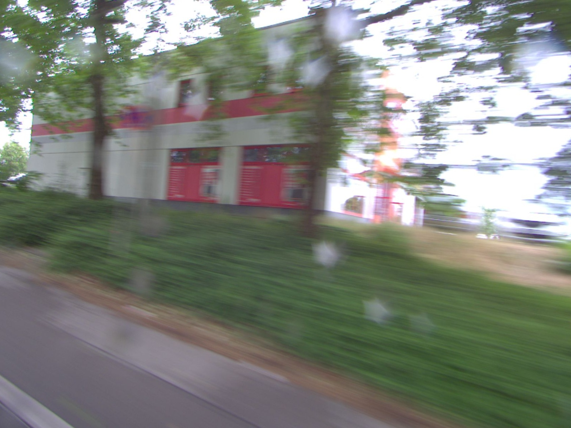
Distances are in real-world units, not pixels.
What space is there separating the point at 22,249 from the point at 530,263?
1204cm

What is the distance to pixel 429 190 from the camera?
897 cm

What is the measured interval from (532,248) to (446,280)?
6.37 m

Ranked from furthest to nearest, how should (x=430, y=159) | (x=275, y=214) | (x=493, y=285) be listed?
(x=275, y=214) → (x=430, y=159) → (x=493, y=285)

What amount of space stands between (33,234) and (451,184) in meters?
9.08

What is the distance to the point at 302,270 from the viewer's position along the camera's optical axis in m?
4.99

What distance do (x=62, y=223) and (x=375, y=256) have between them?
692cm

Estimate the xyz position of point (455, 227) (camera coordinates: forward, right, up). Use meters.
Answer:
(11.29, 5.27, -0.42)

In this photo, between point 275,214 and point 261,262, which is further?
point 275,214

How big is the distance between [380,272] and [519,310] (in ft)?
6.22

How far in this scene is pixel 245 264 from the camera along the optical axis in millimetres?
4766

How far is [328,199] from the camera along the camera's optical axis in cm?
1357

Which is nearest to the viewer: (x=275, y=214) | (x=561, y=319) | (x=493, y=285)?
(x=561, y=319)

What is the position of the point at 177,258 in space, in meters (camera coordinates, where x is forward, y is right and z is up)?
(5.07, -1.59, -0.62)

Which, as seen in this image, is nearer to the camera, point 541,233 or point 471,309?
point 471,309

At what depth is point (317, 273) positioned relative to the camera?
4.99 m

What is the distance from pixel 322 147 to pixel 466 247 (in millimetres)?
6048

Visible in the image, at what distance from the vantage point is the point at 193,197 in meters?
16.9

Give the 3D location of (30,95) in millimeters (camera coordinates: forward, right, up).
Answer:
(6280, -4699, 2096)

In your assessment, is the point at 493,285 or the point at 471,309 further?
the point at 493,285

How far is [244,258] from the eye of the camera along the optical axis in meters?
5.20

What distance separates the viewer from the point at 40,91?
5.87m

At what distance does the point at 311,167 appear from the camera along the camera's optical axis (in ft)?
21.4
